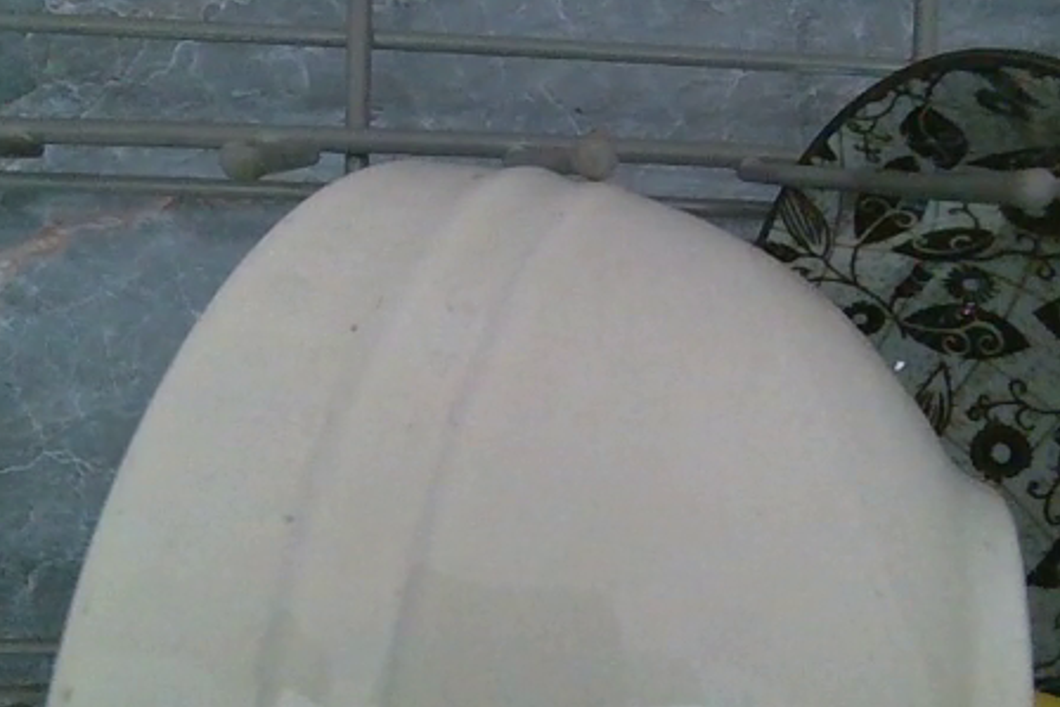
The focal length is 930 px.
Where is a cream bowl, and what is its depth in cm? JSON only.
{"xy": [550, 601], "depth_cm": 6.0}
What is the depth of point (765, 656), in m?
0.06
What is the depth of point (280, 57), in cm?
20.3
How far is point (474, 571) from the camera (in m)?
0.06
